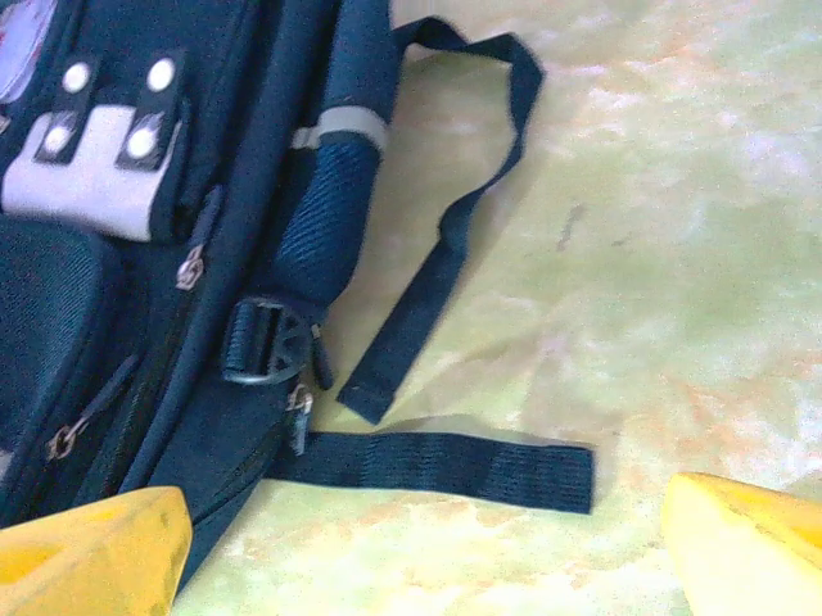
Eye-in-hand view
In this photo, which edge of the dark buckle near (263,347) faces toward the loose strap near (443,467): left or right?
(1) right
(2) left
1
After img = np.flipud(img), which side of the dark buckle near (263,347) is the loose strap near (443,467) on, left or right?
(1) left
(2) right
2
